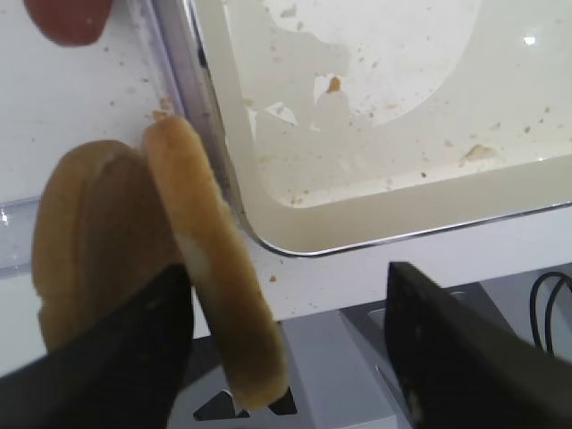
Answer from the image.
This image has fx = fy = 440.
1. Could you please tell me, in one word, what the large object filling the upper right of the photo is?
Tray
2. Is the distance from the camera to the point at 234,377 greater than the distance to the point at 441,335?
Yes
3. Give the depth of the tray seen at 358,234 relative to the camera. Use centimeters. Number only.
18.8
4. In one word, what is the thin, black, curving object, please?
Cable
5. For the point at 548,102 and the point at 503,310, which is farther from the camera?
point at 503,310
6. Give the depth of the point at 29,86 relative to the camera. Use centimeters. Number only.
16.3
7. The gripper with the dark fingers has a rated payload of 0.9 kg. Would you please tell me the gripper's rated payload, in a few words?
0.9 kg
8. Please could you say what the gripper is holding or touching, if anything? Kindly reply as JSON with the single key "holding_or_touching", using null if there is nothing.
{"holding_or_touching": "slice of bread"}
